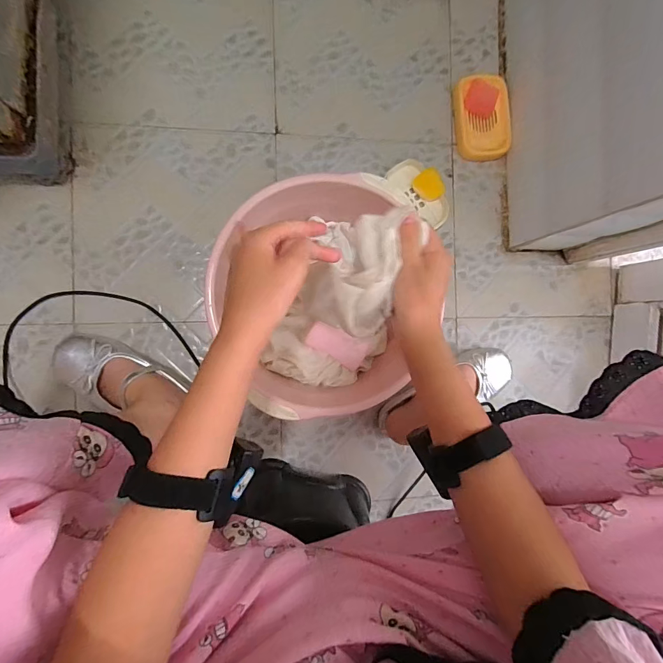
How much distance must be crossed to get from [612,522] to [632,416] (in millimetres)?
146

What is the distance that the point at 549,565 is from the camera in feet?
0.87

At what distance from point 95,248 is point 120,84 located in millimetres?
250

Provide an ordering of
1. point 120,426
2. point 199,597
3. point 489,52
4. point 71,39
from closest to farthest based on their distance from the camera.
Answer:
1. point 199,597
2. point 120,426
3. point 71,39
4. point 489,52

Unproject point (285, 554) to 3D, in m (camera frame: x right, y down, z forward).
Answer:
(-0.046, 0.221, 0.369)

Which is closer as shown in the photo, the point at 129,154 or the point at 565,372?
the point at 129,154

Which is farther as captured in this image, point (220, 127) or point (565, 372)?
point (565, 372)

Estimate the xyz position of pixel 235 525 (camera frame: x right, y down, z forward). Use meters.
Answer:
(-0.101, 0.205, 0.395)

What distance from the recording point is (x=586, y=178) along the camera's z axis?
19.00 inches

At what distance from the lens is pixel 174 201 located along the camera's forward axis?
57.7 cm

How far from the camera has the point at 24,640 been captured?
0.22 meters

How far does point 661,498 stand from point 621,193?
345 millimetres

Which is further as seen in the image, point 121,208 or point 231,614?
point 121,208

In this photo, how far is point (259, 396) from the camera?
0.46 m

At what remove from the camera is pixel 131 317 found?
566 mm

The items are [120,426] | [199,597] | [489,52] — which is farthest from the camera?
[489,52]

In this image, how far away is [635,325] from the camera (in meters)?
0.63

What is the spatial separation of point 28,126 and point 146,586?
543 mm

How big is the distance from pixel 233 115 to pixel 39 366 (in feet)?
1.56

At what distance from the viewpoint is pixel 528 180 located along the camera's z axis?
0.60m

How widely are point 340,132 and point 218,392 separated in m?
0.51

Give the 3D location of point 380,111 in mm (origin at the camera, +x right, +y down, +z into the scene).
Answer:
(81, -365, 620)

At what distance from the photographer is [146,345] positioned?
0.57 m
